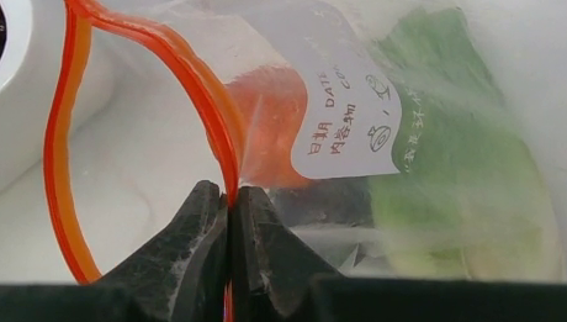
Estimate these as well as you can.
Tell me: the spot at pixel <263, 248> or the spot at pixel <538, 40>, which is nearer the camera? Answer: The spot at pixel <263, 248>.
How far does the spot at pixel <483, 21> lie from the point of view of this shot in inches? Answer: About 14.2 inches.
If I'm looking through this camera, how far away is the spot at pixel <293, 244> in inches? Answer: About 3.9 inches.
Is the spot at pixel <123, 185> set back farther from the camera than the spot at pixel <465, 91>? Answer: Yes.
Give me the direct distance from the spot at pixel <483, 21> to the spot at pixel <491, 89>. (Unit: inches) Answer: About 1.9 inches.
What's the camera depth reading for the spot at pixel <491, 89> in inches? Answer: About 14.0 inches.
